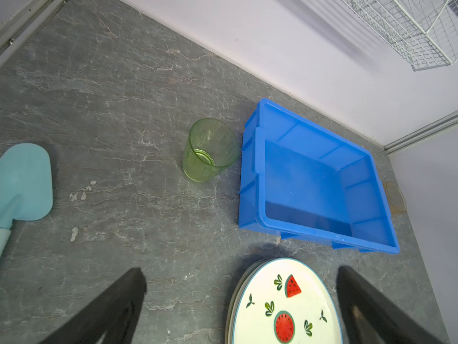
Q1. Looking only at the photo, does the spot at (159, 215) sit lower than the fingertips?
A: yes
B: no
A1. B: no

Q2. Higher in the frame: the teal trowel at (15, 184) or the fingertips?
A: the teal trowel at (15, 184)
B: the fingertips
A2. A: the teal trowel at (15, 184)

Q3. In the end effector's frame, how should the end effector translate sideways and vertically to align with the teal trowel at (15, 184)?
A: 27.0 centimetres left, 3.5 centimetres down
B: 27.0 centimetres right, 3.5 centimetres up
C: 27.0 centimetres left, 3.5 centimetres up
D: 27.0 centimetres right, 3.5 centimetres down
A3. A: 27.0 centimetres left, 3.5 centimetres down

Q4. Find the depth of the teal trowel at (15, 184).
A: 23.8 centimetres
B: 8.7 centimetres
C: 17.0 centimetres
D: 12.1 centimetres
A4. A: 23.8 centimetres

